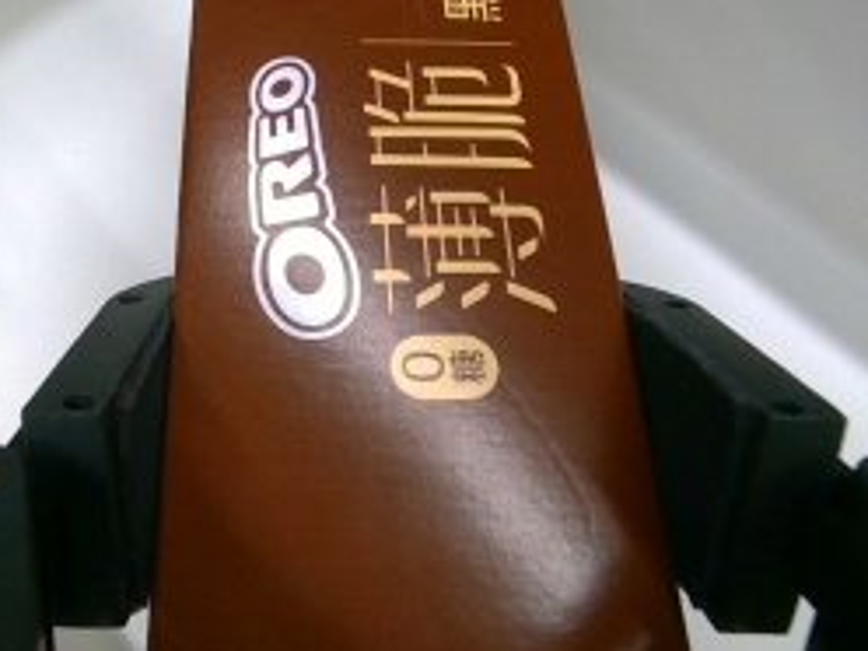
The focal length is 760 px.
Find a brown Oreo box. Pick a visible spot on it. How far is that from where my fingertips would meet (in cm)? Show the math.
Where the fingertips would meet: at (388, 352), depth ≈ 11.2 cm
Brown Oreo box: at (414, 579), depth ≈ 7.8 cm
Ahead = object depth − fingertip depth = 7.8 − 11.2 = -3.4 cm
Right of the fingertips ≈ 0.0 cm
Down from the fingertips ≈ 2.1 cm
Straight-line distance = √(ahead² + right² + down²) = √((-3.4)² + 0.0² + 2.1²) = 4.0 cm
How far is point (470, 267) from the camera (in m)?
0.092
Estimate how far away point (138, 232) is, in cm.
18.4
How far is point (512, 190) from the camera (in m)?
0.097
